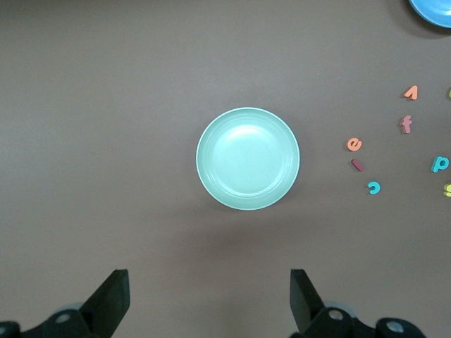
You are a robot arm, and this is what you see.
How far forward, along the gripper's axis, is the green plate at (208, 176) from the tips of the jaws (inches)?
14.9 inches

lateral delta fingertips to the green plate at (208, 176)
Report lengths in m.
left 0.027 metres

